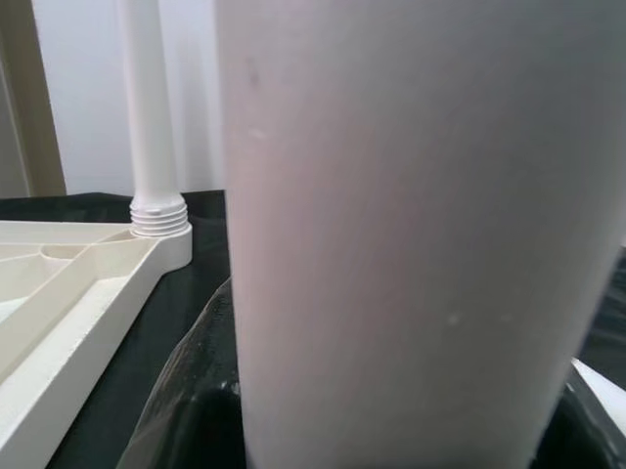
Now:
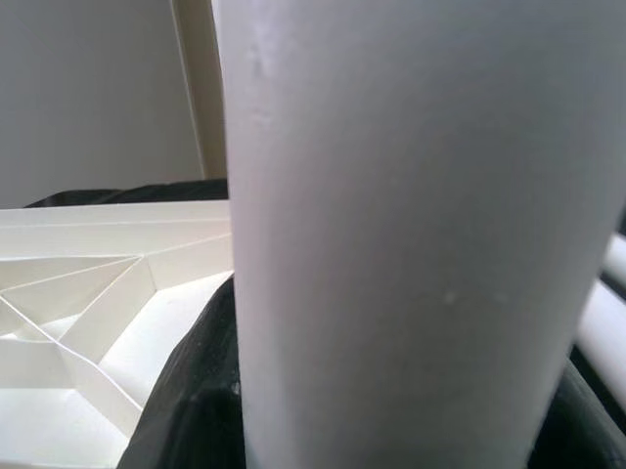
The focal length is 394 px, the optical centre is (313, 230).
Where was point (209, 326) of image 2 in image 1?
on the gripper
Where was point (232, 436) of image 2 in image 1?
on the gripper
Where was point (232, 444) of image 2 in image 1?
on the gripper
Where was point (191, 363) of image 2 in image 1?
on the gripper
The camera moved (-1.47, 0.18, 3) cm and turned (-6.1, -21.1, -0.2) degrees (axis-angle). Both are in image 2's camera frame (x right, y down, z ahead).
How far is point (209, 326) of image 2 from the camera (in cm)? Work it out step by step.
Match in image 1: it moves with the camera, so can't triangulate
Estimated depth ~ 6.9 cm
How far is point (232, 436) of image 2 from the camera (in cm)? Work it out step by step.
Match in image 1: it moves with the camera, so can't triangulate
Estimated depth ~ 6.1 cm
